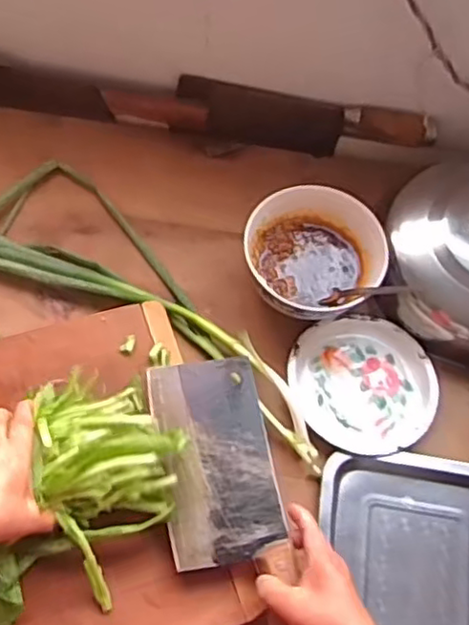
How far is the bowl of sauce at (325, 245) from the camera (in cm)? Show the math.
Edges: (243, 252), (389, 252)
Actual size ≈ 14.9 cm
Apparent size = 389 - 243 = 146 px
Focal length ≈ 660 px
Depth = focal length * actual size / apparent size = 660 * 14.9 / 146 = 67.4 cm
